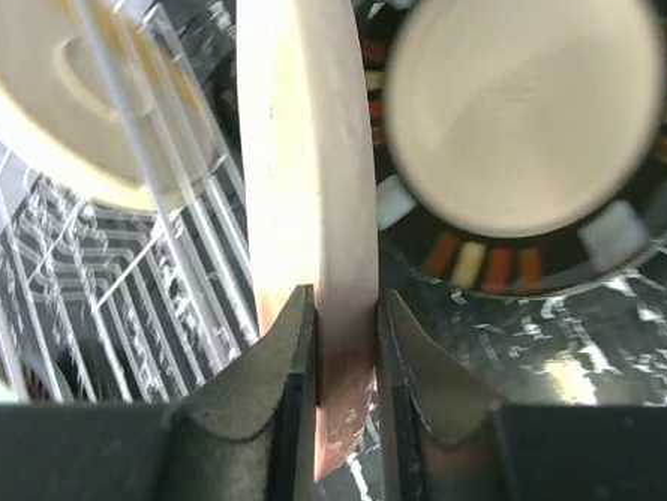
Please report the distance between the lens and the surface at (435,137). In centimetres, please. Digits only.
34.6
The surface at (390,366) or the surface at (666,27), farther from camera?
surface at (666,27)
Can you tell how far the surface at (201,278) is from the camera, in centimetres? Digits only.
54.6
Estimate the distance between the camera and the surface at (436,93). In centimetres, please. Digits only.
34.3
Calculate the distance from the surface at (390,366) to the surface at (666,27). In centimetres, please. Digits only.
24.2
